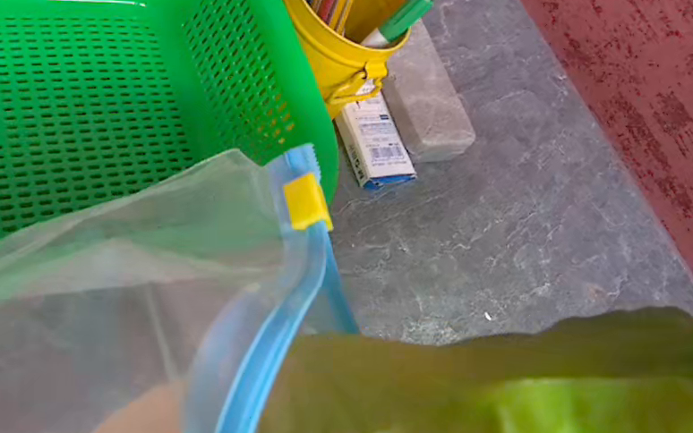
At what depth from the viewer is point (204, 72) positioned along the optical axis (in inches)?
17.08

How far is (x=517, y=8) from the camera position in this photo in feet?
2.450

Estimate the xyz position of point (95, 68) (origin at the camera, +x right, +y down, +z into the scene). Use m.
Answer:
(-0.181, -0.100, 0.400)

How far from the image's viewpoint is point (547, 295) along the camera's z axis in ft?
1.845

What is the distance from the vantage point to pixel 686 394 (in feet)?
0.350

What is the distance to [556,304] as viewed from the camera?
56.4 cm

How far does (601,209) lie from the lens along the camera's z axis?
2.158 feet

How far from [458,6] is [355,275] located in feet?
1.183

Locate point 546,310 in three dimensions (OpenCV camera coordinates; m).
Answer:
(0.155, 0.070, 0.555)

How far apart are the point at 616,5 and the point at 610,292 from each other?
13.32 inches

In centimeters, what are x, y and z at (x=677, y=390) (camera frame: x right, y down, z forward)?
(4.8, 2.4, 10.8)

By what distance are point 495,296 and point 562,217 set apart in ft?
0.439

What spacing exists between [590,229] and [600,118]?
0.216 m

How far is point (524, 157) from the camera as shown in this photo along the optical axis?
63.1 cm

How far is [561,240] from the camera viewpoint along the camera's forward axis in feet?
1.989

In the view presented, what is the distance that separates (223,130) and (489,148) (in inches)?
11.22

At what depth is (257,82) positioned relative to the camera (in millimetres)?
393
